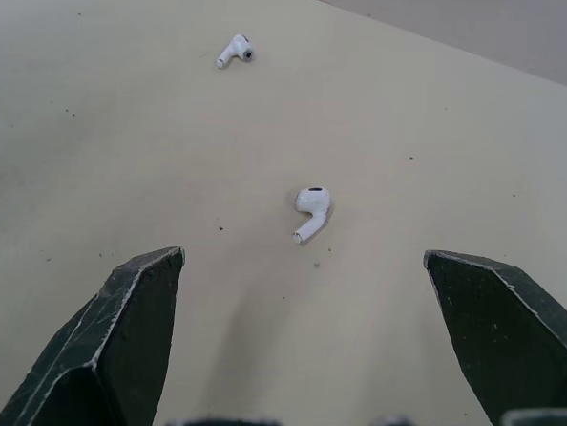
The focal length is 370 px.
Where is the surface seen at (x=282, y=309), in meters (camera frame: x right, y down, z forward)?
(-0.001, 0.036, 0.137)

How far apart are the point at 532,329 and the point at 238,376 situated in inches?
3.43

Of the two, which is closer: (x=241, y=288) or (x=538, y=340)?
(x=538, y=340)

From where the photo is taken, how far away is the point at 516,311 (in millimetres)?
68

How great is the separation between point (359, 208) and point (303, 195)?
26 millimetres

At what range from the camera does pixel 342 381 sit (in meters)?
0.122

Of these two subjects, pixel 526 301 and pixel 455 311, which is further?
pixel 455 311

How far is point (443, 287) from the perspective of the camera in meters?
0.093

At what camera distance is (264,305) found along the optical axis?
0.138 meters

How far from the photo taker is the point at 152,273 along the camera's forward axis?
7.9 cm

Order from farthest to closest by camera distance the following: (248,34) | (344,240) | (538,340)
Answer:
(248,34)
(344,240)
(538,340)

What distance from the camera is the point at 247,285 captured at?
5.59 inches

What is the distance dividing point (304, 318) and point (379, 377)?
3.2 cm

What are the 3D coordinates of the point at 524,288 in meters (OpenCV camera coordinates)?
(0.045, 0.014, 0.069)

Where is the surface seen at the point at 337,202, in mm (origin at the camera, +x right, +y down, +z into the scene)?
(25, -5, 171)

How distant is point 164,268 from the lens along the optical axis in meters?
0.087

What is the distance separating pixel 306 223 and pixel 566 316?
10.7cm

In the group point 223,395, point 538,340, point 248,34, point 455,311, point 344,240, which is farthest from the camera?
point 248,34

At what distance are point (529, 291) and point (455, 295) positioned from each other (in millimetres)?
20

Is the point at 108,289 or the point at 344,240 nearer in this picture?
the point at 108,289

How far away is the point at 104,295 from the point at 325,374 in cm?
8.2

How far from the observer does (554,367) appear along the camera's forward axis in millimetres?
60

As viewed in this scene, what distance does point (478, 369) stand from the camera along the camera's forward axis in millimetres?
80
